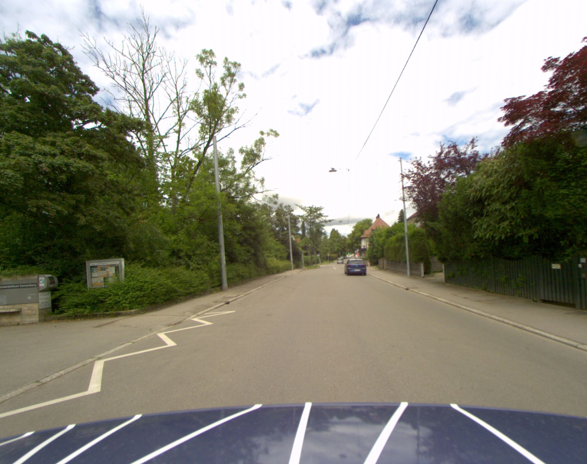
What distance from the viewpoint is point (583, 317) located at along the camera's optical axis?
19.8ft

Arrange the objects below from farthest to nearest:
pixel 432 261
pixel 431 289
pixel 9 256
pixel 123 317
pixel 432 261
pixel 431 289
pixel 9 256
pixel 123 317

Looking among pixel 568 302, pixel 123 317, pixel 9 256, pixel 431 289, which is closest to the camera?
pixel 568 302

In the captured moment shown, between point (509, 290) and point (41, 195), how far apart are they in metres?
15.2

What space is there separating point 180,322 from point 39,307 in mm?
4778

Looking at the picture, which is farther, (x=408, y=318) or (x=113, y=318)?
(x=113, y=318)

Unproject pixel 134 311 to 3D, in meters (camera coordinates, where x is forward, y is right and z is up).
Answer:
(9.53, -5.24, -2.67)

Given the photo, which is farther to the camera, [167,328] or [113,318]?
[113,318]

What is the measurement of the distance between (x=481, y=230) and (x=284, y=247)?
1376 inches

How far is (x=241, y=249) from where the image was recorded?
21133mm

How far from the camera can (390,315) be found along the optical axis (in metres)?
7.78

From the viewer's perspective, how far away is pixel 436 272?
58.2 feet

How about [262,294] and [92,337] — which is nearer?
[92,337]

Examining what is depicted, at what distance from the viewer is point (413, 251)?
17815 millimetres

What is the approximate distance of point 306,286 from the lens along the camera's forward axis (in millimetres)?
17136

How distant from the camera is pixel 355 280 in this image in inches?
795

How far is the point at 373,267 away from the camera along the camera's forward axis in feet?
113

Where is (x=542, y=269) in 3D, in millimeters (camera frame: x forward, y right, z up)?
(7322, 6866, -1025)

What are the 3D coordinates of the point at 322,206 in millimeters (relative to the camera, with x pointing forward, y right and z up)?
(52271, 5657, 4455)

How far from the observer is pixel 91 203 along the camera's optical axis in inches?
379

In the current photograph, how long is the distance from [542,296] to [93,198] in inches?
542

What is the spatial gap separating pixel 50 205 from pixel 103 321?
12.3 feet

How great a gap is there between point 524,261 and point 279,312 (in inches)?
299
